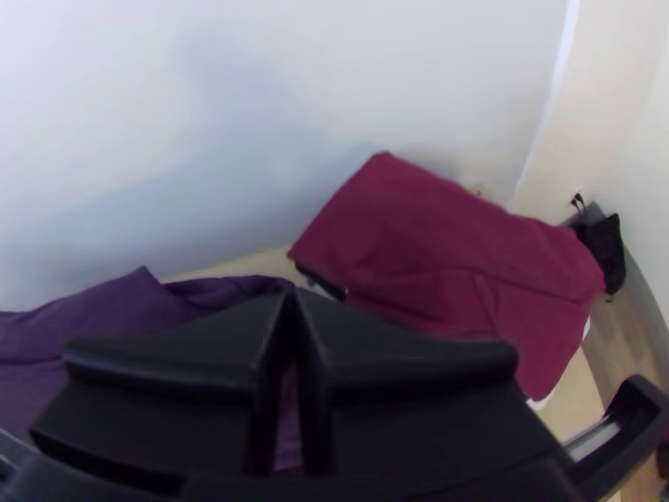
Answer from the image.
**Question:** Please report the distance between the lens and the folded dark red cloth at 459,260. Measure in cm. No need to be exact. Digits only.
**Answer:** 28

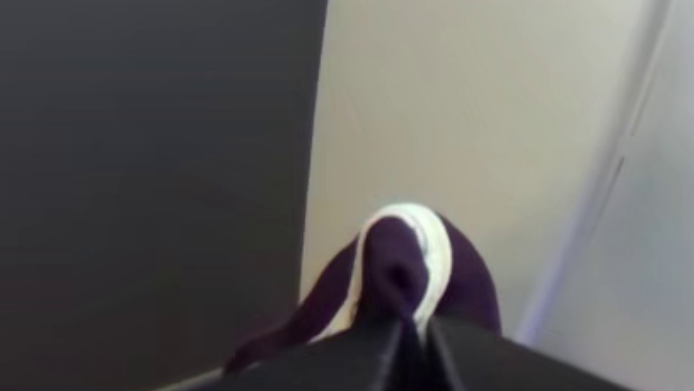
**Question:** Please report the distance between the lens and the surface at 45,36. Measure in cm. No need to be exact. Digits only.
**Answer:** 67

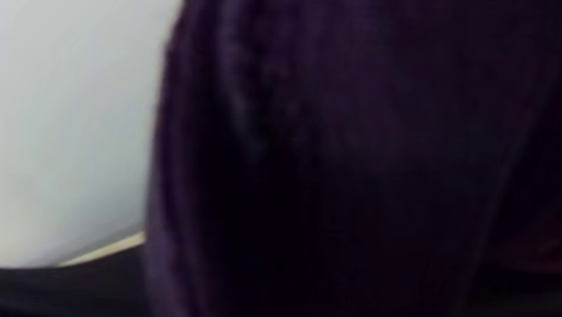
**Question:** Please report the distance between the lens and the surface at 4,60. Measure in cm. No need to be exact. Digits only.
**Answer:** 31

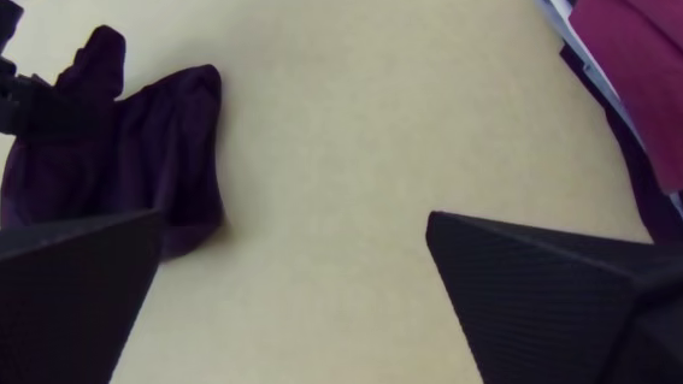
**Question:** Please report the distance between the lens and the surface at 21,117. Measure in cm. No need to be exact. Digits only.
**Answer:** 22

